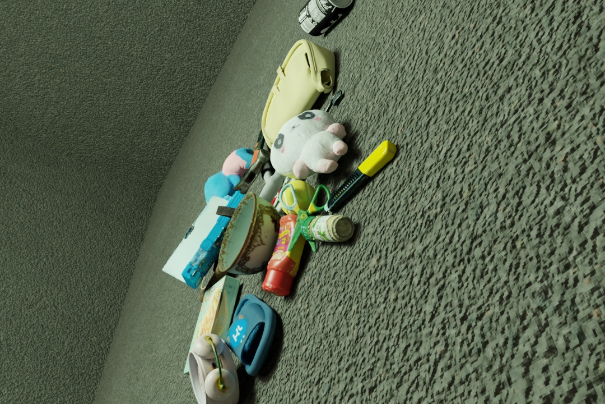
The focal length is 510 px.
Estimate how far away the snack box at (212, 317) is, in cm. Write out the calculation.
Opposite edges: (239, 280), (190, 350)
Physical size across the view ≈ 18.4 cm
Apparent size = √((239 - 190)² + (350 - 280)²) = 85 px
Distance from the camera = focal length × physical size / apparent size = 510 × 18.4 / 85 = 110.4 cm
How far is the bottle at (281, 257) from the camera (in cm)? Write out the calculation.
Opposite edges: (296, 214), (274, 294)
Physical size across the view ≈ 13.9 cm
Apparent size = √((296 - 274)² + (294 - 214)²) = 83 px
Distance from the camera = focal length × physical size / apparent size = 510 × 13.9 / 83 = 85.4 cm
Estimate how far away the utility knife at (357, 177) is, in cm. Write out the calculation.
Opposite edges: (326, 211), (394, 143)
Physical size across the view ≈ 14.1 cm
Apparent size = √((394 - 326)² + (211 - 143)²) = 96 px
Distance from the camera = focal length × physical size / apparent size = 510 × 14.1 / 96 = 74.9 cm
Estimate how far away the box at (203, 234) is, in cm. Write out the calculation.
Opposite edges: (237, 191), (179, 280)
Physical size across the view ≈ 25.7 cm
Apparent size = √((237 - 179)² + (280 - 191)²) = 106 px
Distance from the camera = focal length × physical size / apparent size = 510 × 25.7 / 106 = 123.7 cm
